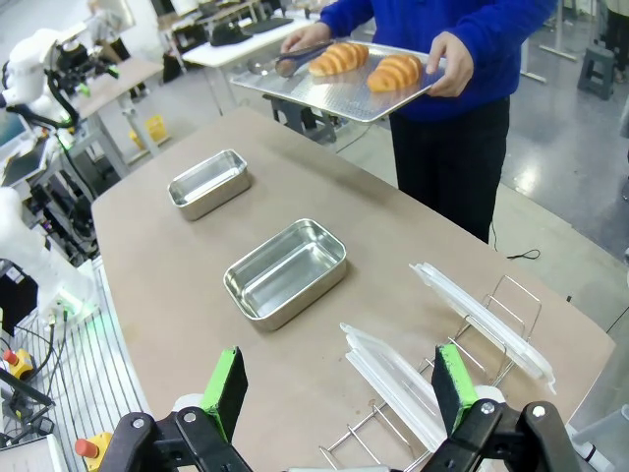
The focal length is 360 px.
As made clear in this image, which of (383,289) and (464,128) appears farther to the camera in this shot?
(464,128)

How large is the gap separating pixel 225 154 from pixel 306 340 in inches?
20.58

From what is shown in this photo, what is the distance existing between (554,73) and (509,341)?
3.36 meters

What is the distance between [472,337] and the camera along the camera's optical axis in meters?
0.46

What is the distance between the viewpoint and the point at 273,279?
0.61 meters

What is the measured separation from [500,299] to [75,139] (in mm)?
2423

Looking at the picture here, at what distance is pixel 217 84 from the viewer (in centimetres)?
366.5

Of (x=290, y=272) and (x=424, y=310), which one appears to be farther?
(x=290, y=272)

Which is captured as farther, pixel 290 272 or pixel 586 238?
pixel 586 238

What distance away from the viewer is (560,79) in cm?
237.1

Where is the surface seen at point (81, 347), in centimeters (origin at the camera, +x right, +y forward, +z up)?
(-62.5, 78.6, -27.7)

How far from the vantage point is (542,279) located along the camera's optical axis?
1366 millimetres

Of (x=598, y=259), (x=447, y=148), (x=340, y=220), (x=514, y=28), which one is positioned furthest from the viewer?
(x=598, y=259)

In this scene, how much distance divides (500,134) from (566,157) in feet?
5.33

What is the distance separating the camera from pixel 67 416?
2.144 ft

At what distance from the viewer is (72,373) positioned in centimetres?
73.5

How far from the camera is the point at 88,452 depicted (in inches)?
19.67

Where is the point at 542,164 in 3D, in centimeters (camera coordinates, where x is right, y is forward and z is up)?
(137.7, 181.7, 48.1)

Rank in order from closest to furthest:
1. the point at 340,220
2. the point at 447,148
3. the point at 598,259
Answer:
the point at 340,220 < the point at 447,148 < the point at 598,259

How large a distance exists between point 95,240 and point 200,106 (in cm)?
188.8

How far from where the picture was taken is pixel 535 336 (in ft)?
1.40

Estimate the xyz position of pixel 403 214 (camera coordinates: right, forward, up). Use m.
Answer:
(0.162, 0.636, 0.054)

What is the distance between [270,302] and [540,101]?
2.73m
